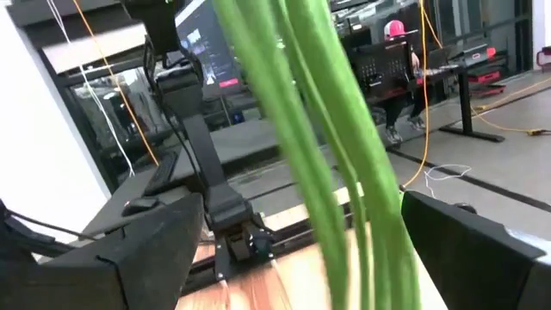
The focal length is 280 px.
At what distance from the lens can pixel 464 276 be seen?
76mm

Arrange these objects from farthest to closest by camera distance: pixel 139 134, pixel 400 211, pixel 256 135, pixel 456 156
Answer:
pixel 139 134 > pixel 456 156 > pixel 256 135 > pixel 400 211

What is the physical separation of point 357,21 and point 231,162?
3509 mm

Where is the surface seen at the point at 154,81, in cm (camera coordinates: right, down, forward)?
(-21.0, -12.2, 46.0)

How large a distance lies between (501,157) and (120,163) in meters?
3.985

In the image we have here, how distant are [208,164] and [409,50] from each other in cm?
224.7

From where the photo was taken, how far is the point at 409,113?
3.377 metres

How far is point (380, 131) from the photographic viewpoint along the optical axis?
359.6 centimetres

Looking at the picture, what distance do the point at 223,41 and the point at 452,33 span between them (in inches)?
177.73

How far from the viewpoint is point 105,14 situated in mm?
2905

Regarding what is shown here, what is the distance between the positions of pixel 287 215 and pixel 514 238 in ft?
2.226

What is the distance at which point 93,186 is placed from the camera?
10.010 ft

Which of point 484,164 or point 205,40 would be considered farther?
point 484,164

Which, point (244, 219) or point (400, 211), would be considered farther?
point (244, 219)

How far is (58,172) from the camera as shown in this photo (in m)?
2.694

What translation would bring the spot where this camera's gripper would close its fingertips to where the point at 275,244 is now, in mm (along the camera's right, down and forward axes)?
(-21, 177, 498)

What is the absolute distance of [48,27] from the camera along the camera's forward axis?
2.811 meters

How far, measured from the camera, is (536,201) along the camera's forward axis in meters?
1.762

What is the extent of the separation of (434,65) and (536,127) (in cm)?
123.9

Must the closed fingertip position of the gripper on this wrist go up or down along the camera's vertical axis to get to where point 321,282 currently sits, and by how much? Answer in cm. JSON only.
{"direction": "down", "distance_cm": 20.6}

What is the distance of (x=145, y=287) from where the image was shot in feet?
0.223

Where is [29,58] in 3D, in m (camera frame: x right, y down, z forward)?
(-2.470, -0.947, 2.707)

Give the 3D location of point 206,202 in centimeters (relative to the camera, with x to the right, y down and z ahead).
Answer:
(-14.1, 9.1, 52.6)

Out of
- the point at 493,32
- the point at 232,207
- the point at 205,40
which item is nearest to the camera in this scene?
the point at 232,207

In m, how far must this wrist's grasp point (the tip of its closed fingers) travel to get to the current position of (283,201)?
2.659

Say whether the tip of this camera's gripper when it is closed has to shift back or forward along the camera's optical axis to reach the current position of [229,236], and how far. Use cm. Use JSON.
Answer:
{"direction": "forward", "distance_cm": 44.7}

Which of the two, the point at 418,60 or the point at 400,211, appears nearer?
the point at 400,211
